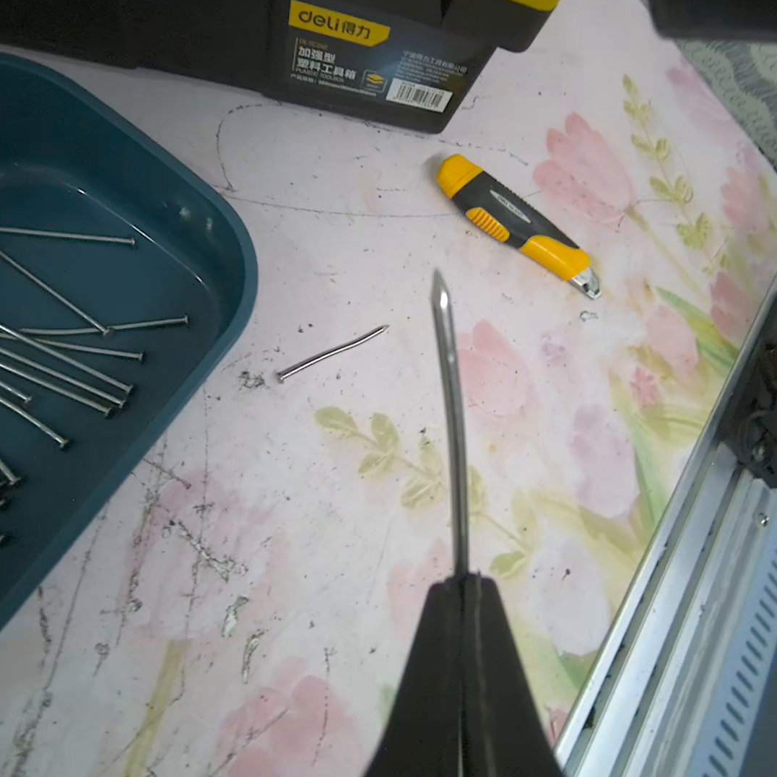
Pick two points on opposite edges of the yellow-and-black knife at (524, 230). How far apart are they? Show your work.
True size ≈ 15.5 cm
Opposite edges: (440, 169), (600, 286)
Apparent size = √((600 − 440)² + (286 − 169)²) = 198 px
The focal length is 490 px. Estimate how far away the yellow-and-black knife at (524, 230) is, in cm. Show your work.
Distance from the camera = focal length × true size / apparent size = 490 × 15.5 / 198 = 38.4 cm
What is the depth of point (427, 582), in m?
0.283
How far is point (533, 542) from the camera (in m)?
0.318
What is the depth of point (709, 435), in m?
0.411
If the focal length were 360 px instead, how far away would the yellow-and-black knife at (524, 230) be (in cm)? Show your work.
Distance from the camera = focal length × true size / apparent size = 360 × 15.5 / 198 = 28.2 cm
